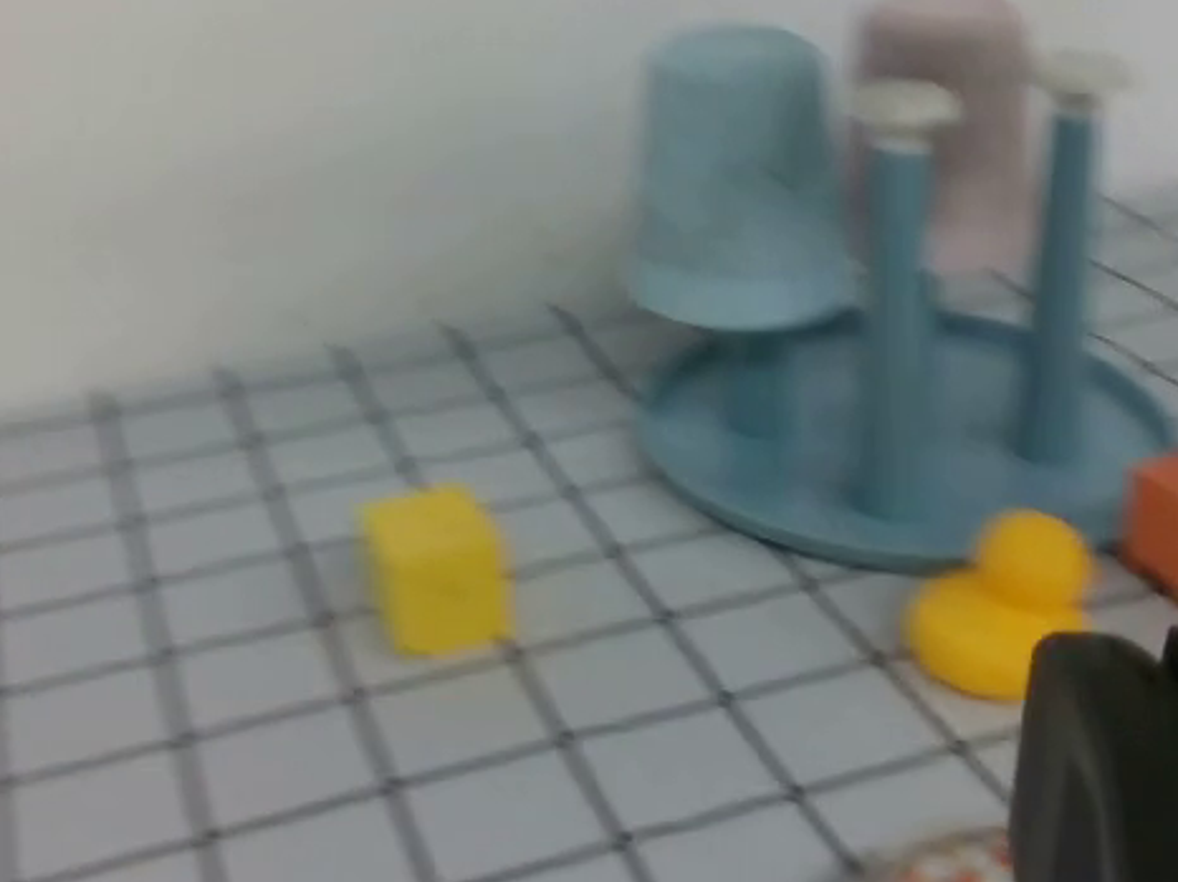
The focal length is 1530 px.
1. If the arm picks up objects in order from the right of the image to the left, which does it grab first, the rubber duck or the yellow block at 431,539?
The rubber duck
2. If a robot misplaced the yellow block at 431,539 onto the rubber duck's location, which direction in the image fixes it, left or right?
Left
